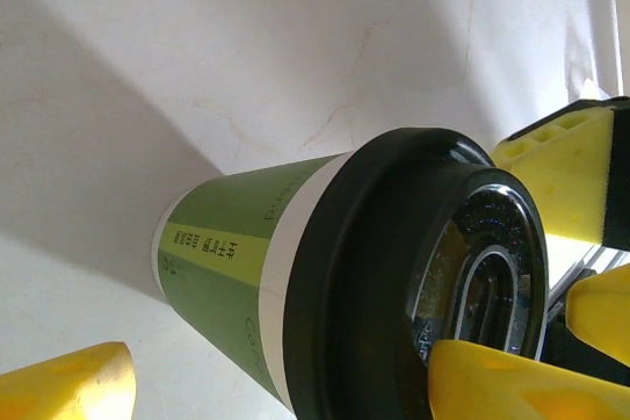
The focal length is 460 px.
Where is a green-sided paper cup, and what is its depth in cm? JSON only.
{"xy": [324, 270], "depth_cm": 9.2}
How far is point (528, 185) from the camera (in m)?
0.183
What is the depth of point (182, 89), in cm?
19.3
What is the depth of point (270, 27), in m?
0.219
